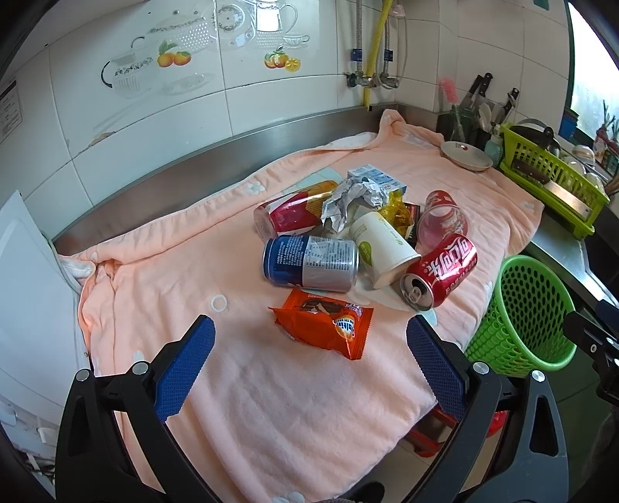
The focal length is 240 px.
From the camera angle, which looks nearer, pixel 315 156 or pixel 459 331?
pixel 459 331

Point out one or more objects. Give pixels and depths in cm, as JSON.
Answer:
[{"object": "pink towel", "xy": [239, 387], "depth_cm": 22.0}]

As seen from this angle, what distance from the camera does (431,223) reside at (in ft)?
1.066

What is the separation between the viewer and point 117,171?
12.31 inches

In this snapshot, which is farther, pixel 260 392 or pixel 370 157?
pixel 370 157

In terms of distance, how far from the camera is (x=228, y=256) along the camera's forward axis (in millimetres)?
360

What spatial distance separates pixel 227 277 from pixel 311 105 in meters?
0.478

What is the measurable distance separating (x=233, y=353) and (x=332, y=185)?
0.288 meters

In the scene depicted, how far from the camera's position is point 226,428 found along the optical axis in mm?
184

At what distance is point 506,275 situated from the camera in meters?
0.400

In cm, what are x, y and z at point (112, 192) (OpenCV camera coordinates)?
(-37.4, -11.0, 32.2)

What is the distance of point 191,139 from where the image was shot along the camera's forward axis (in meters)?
0.392

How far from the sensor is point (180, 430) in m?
0.175

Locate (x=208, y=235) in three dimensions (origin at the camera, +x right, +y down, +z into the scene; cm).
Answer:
(-18.3, -2.6, 39.6)

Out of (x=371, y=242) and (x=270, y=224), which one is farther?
(x=270, y=224)

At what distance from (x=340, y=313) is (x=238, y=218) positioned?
27.3 cm

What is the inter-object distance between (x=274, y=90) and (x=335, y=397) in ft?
1.882

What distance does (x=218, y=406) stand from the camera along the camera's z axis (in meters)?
0.202
